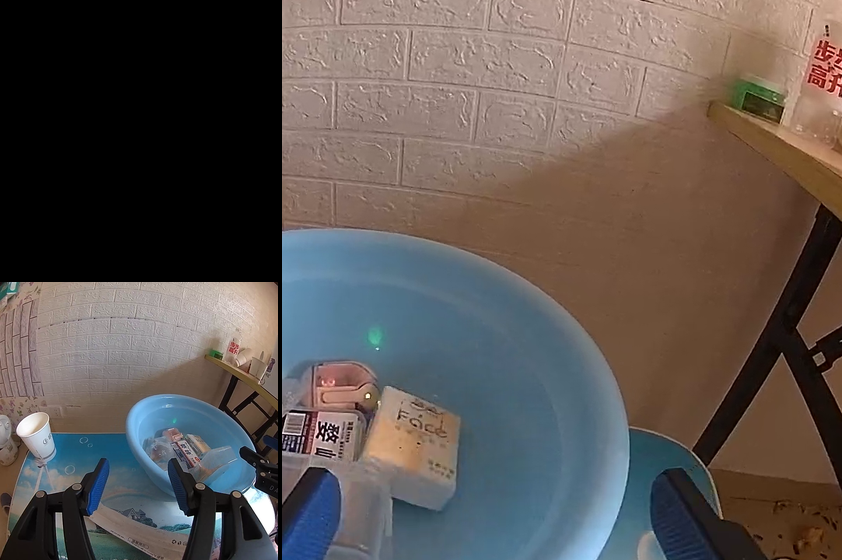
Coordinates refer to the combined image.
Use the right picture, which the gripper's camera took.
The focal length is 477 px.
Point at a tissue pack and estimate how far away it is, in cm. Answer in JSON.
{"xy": [415, 446], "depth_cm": 23.4}
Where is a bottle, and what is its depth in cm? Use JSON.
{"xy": [828, 67], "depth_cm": 36.2}
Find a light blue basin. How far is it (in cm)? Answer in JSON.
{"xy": [493, 354], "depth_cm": 25.2}
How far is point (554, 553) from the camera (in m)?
0.13
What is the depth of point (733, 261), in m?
0.62
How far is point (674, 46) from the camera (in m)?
0.47
